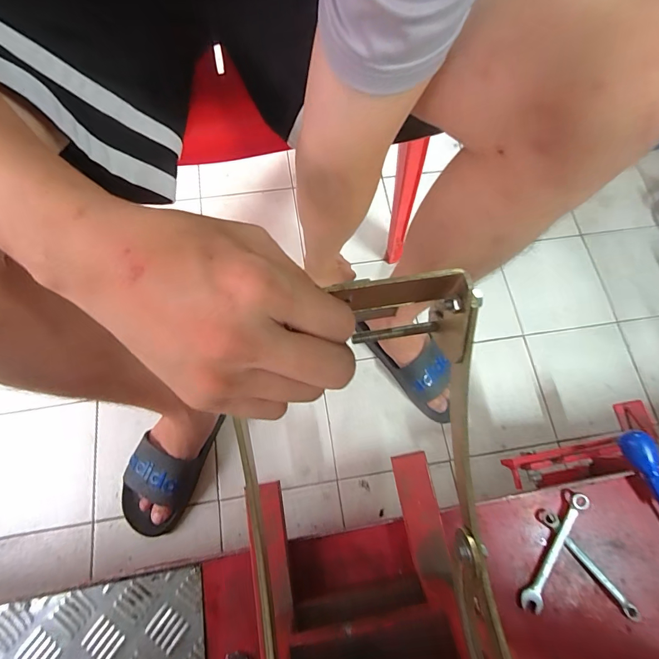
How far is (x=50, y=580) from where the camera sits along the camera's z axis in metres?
0.550

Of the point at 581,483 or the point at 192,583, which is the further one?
the point at 581,483

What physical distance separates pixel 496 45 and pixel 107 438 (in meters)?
0.721

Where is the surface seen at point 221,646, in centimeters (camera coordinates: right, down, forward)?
(-11.6, 34.2, 39.4)

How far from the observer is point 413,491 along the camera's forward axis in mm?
422

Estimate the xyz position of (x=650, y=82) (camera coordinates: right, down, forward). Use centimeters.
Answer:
(18.2, -14.0, 20.7)

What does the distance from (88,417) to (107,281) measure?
60.2 centimetres

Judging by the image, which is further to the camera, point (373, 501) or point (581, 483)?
point (373, 501)

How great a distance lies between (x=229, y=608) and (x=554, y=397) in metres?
0.612

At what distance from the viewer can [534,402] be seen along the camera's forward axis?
2.194 feet

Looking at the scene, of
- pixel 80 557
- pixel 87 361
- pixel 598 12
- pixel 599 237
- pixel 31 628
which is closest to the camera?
pixel 598 12

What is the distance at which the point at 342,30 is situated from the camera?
0.210 metres

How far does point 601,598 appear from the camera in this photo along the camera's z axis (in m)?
0.412

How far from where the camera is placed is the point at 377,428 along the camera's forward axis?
64.2 centimetres

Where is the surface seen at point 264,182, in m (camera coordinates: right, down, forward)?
(-0.145, -0.327, 0.810)

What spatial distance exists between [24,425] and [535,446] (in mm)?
890

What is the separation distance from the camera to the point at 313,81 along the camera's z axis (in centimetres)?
26.7

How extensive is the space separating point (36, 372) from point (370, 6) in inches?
14.43

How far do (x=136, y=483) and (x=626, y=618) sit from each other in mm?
651

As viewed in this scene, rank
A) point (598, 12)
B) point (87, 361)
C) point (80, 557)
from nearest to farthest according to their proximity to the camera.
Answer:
point (598, 12) < point (87, 361) < point (80, 557)

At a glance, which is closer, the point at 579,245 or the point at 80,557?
the point at 80,557

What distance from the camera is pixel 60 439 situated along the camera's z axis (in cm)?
62.1

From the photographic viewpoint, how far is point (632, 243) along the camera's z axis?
0.767 metres
